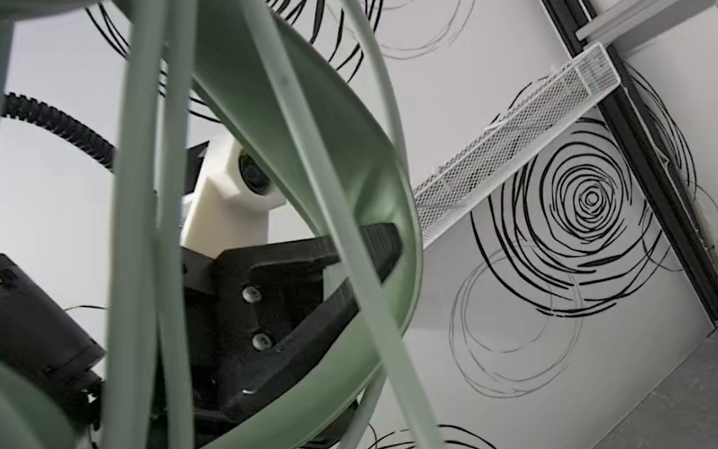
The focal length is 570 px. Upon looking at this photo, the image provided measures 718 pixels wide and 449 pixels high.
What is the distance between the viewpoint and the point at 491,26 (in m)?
0.75

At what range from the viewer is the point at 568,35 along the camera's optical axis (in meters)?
0.75

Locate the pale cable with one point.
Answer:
(414, 396)

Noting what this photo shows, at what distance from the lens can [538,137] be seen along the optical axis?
647 mm

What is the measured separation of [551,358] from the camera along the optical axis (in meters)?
0.75

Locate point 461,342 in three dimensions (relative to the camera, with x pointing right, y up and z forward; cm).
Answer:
(13.7, -14.9, 74.4)

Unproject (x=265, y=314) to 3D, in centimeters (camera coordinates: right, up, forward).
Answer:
(-3.5, -3.6, 24.3)

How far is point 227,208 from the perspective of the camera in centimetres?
29.8

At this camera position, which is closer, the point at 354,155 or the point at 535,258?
the point at 354,155

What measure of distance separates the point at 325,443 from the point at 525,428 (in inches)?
23.36

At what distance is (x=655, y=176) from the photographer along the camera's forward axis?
0.75m

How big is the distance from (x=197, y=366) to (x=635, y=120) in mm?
699

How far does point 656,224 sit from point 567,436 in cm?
32.3

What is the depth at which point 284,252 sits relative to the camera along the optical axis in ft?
0.82

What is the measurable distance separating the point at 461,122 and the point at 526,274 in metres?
0.20

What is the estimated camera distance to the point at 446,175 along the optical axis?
0.68 m

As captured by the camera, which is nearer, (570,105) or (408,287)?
(408,287)

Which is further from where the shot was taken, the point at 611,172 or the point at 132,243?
the point at 611,172
